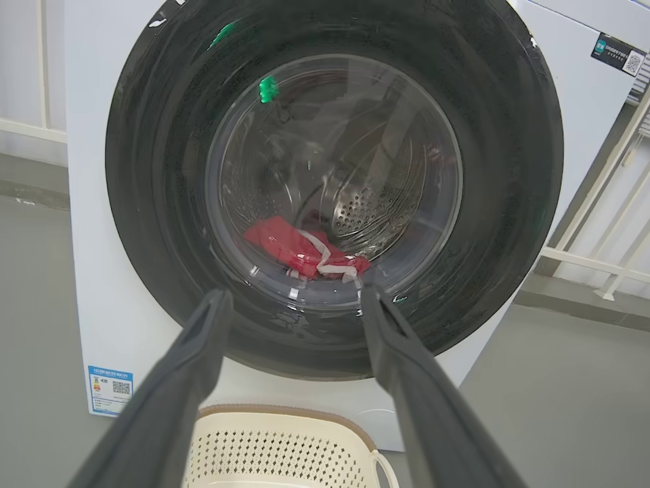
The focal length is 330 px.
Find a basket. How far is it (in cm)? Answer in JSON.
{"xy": [263, 446], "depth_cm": 49.0}
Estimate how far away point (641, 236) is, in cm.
118.3
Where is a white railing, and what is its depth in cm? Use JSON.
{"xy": [621, 270], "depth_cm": 124.1}
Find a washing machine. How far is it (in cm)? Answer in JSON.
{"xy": [326, 144], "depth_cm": 40.2}
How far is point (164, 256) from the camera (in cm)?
36.4
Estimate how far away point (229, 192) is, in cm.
40.3
